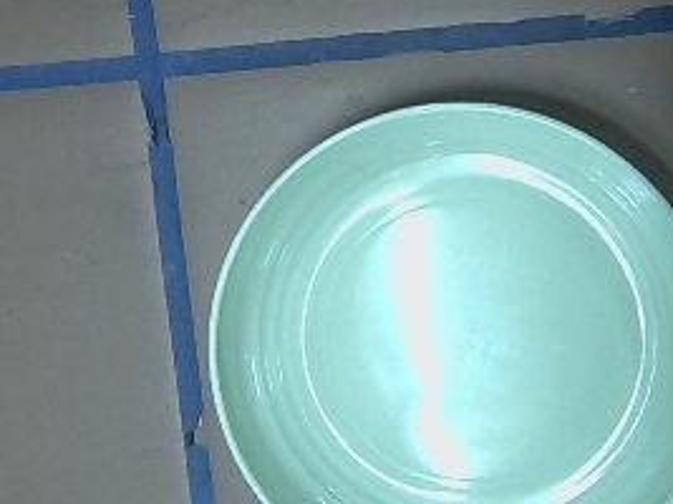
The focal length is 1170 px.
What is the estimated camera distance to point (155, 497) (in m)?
0.530

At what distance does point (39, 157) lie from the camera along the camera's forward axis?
50.9 centimetres

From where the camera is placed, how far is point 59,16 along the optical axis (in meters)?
0.494

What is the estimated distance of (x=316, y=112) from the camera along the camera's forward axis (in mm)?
480

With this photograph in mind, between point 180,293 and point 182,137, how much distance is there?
66mm

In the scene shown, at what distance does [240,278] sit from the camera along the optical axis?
1.593 feet

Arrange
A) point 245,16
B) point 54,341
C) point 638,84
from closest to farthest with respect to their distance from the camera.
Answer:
point 638,84, point 245,16, point 54,341

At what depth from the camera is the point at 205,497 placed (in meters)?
0.525

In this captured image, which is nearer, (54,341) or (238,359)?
(238,359)

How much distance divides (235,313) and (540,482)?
0.143 m

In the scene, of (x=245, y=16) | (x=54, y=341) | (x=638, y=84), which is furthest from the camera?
(x=54, y=341)

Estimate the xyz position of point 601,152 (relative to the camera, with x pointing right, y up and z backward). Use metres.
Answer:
(0.103, 0.038, -0.447)

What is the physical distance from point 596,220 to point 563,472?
0.106 meters

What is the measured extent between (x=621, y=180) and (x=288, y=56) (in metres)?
0.143

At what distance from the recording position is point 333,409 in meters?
0.499

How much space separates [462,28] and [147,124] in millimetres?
136

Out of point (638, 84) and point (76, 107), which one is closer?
point (638, 84)

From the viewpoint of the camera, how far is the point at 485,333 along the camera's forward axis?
0.479 m

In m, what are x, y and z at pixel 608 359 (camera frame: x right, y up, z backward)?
(0.110, -0.044, -0.469)

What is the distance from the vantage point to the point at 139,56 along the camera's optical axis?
0.491 metres

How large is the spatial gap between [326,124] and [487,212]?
0.246 feet

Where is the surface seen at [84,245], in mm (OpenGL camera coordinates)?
(-103, 4, -513)
